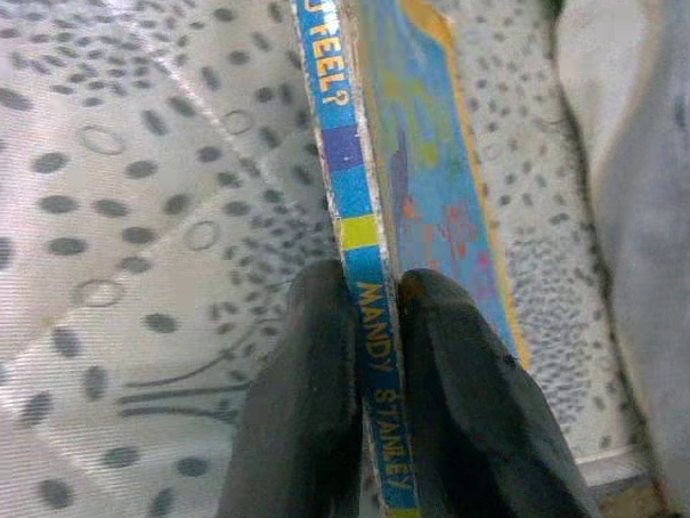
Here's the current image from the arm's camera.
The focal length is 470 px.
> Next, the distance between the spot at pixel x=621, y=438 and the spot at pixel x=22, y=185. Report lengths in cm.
26.5
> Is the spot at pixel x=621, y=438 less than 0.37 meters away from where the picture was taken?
Yes
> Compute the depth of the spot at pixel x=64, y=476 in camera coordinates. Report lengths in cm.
10.7
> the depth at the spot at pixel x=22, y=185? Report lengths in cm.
11.6
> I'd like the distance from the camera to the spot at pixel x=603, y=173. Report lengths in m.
0.272
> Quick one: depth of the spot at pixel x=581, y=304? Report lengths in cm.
23.5
